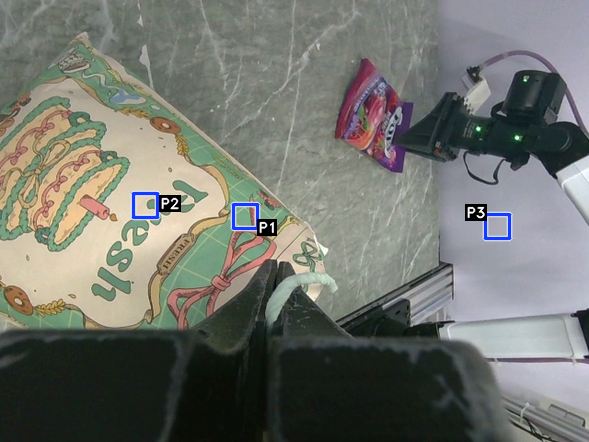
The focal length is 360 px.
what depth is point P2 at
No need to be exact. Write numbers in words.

eight inches

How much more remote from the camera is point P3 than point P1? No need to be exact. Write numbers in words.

twenty-two inches

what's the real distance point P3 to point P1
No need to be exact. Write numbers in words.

twenty-nine inches

